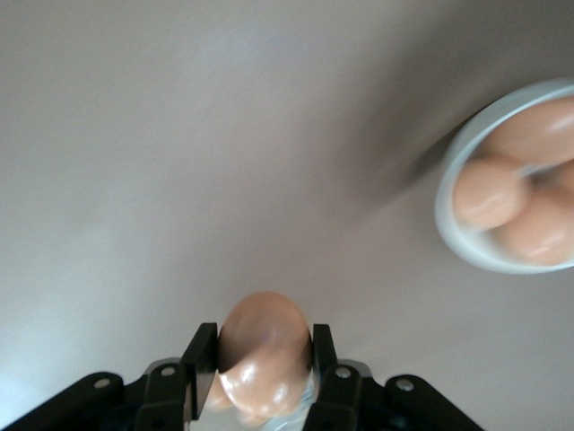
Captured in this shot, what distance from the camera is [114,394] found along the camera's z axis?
0.346 feet

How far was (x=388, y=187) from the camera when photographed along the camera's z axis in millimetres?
255

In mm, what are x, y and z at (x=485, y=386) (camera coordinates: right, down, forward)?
(216, 186, 378)

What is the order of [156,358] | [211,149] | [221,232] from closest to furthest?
[211,149] < [221,232] < [156,358]

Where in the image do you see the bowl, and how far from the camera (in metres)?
[452,229], 0.215 metres

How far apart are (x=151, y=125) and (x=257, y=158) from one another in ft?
0.272

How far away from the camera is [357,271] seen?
1.015 ft

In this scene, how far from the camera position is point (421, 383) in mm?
108

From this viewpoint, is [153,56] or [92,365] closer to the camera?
[153,56]

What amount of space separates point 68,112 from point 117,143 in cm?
4.0

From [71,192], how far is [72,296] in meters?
0.161

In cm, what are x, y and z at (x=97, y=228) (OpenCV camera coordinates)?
(-18.4, 1.1, 33.1)

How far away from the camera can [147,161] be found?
0.276m

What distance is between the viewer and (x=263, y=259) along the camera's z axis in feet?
1.049

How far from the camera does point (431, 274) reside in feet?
0.976

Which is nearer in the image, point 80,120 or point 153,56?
point 153,56

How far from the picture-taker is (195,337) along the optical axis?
14.3 cm

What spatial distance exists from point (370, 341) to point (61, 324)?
389mm
